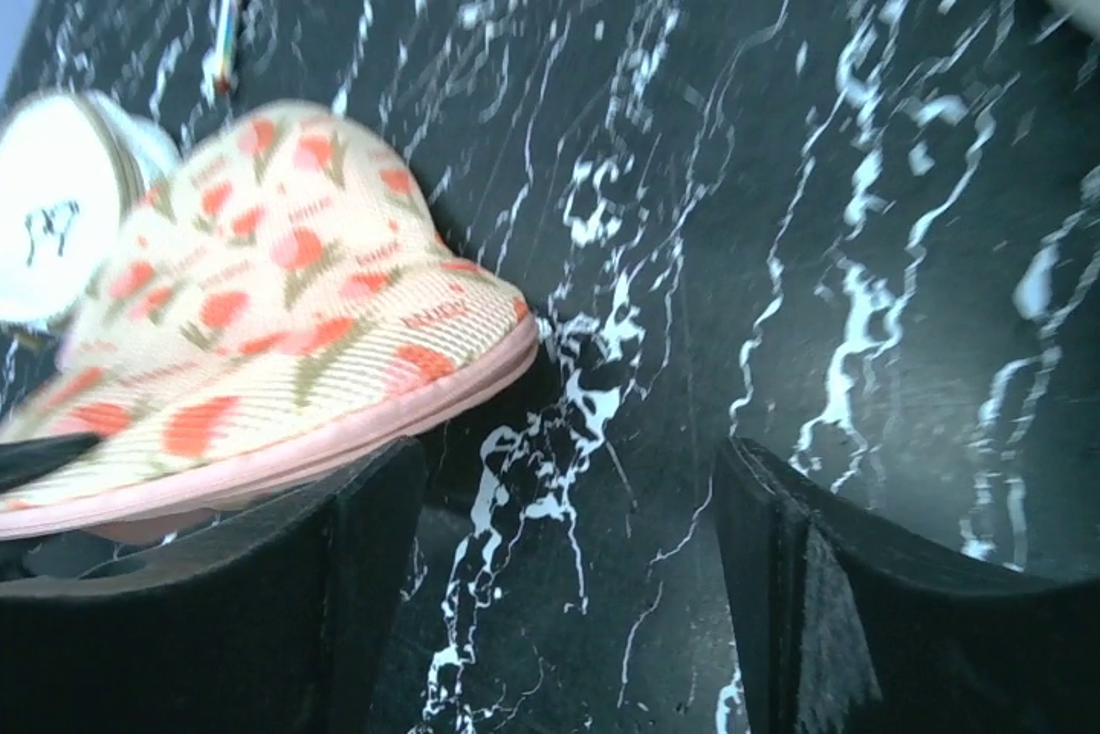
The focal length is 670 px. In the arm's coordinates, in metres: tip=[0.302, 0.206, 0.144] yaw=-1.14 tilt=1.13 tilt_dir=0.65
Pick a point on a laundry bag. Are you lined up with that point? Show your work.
Laundry bag: pixel (352, 363)
Spot straight below the gripper: (714, 477)
Gap right in the image: about -0.087 m
Gap up in the image: about 0.033 m
Image right, in the arm's axes = (cos(yaw), sin(yaw)) = (cos(-1.14), sin(-1.14)) = (0.418, -0.909)
Image up, in the arm's axes = (-sin(yaw), cos(yaw)) = (0.909, 0.418)
Move = gap right * image right + gap up * image up = -0.087 * (0.418, -0.909) + 0.033 * (0.909, 0.418) = (-0.006, 0.093) m
Target = tip + move = (0.302, 0.206) + (-0.006, 0.093) = (0.296, 0.299) m
Distance to move = sqrt((-0.006)^2 + 0.093^2) = 0.093 m
Lined up (within 0.02 m)? 0.093 >= 0.02, so no
